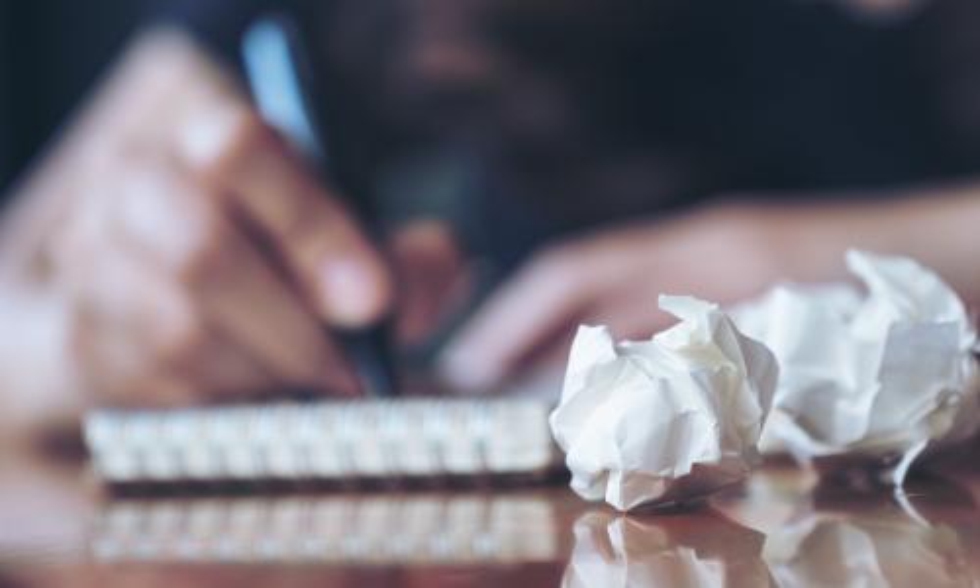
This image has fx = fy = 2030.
The distance of the spiral notebook at column 324, row 441 from the blue pen at column 308, row 138 is about 222 millimeters.
